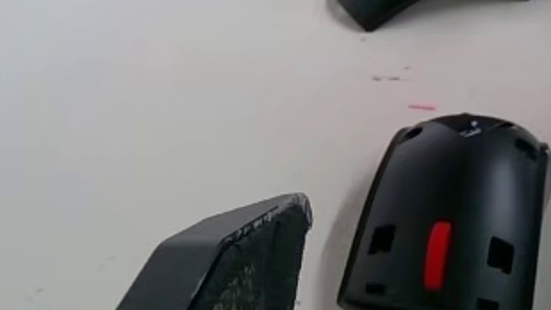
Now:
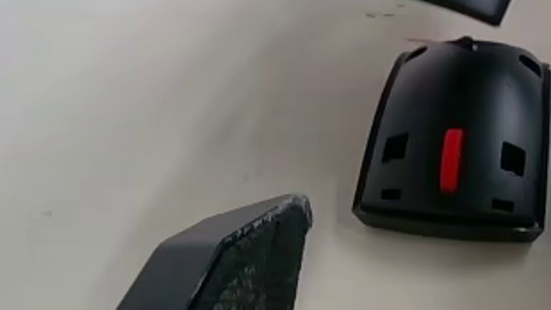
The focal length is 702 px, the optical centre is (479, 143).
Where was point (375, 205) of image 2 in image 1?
[359, 300]
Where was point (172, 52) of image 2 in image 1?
[178, 115]
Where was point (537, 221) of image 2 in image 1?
out of view
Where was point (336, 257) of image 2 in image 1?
out of view
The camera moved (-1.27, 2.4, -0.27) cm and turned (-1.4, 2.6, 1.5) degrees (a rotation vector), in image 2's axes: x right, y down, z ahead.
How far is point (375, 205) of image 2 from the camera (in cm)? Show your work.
Match in image 1: (359, 300)
Lens distortion: small
With the camera's turn undone = (359, 300) rotated by (1.4, -2.6, -1.5) degrees = (331, 287)
Shift in y = 287 − 205 = 82 px
Pixels from centre = 287 − 143 = 144 px
Depth = (focal length × move down − pixels from centre × move ahead) ÷ shift = (702 × 2.4 − 144 × (-0.27)) ÷ 82 = (1684.8 − (-38.88)) ÷ 82 = 1723.68 ÷ 82 = 21.0 cm
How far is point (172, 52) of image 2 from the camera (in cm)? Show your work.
Match in image 1: (178, 115)
Lens distortion: small
With the camera's turn undone = (178, 115) rotated by (1.4, -2.6, -1.5) degrees = (138, 106)
Shift in y = 106 − 52 = 54 px
Pixels from centre = 106 − 143 = -37 px
Depth = (focal length × move down − pixels from centre × move ahead) ÷ shift = (702 × 2.4 − (-37) × (-0.27)) ÷ 54 = (1684.8 − 9.99) ÷ 54 = 1674.81 ÷ 54 = 31.0 cm
